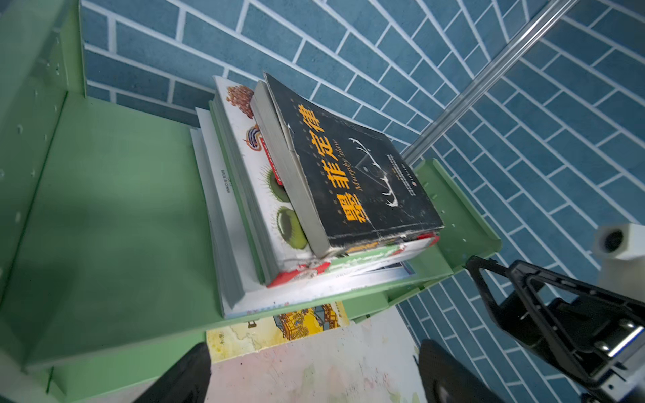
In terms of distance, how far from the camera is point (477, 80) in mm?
576

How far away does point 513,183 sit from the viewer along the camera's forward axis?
54.8 centimetres

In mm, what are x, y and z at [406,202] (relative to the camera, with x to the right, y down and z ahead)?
(103, -18, 253)

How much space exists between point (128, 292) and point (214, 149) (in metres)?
0.118

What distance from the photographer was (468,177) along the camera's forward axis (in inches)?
24.35

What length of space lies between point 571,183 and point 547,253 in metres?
0.147

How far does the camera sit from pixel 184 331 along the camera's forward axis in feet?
0.454

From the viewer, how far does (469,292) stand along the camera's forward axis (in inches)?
24.48

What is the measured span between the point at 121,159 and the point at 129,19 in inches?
7.18

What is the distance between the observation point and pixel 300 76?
38.3 cm

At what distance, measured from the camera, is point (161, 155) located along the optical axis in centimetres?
20.4

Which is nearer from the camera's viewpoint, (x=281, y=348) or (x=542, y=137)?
(x=281, y=348)

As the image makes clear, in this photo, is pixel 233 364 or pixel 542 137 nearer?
pixel 233 364

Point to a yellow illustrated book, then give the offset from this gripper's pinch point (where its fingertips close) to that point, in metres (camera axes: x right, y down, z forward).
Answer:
[265, 331], offset (-0.066, 0.093, 0.219)

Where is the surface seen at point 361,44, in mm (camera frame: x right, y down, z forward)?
(80, -279, 383)

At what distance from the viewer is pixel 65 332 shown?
0.364 feet

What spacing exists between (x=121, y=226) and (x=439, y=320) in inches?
31.02

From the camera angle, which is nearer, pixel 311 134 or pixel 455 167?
pixel 311 134

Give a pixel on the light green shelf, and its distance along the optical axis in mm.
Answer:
(115, 209), 157 mm
